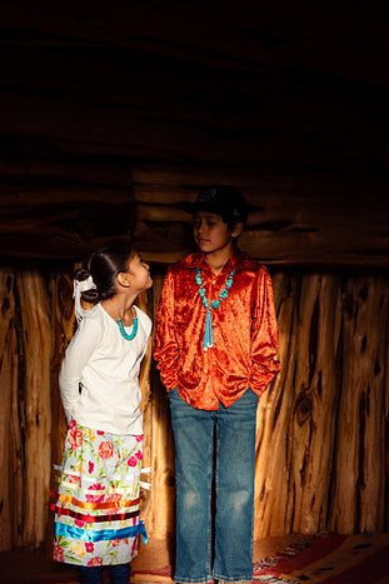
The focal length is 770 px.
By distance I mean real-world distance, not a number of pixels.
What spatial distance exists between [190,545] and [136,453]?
1.85ft

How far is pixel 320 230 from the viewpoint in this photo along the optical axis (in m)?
4.62

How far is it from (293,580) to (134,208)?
2263mm

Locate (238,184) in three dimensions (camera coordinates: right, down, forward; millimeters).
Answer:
(251, -619, 4499)

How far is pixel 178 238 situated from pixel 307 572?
2048mm

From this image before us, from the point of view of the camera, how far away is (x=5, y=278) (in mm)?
4518

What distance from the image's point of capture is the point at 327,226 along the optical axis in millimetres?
4626

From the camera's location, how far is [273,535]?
4898 millimetres

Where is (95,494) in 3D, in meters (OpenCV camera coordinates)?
(-0.49, 1.00, 3.76)

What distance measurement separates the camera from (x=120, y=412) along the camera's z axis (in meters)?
3.83

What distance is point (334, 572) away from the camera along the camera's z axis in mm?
4391

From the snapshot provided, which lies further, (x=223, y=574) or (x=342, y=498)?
(x=342, y=498)

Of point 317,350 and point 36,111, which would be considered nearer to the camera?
point 36,111

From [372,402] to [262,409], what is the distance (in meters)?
0.74

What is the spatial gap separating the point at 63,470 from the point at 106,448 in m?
0.26

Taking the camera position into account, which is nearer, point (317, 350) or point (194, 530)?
point (194, 530)

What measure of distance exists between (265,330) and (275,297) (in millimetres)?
906

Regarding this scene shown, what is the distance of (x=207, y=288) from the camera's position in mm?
4071

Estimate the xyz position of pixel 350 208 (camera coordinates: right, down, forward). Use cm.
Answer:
(93, -50, 467)

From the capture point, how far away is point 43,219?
4.24m

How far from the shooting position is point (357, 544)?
4.83 metres
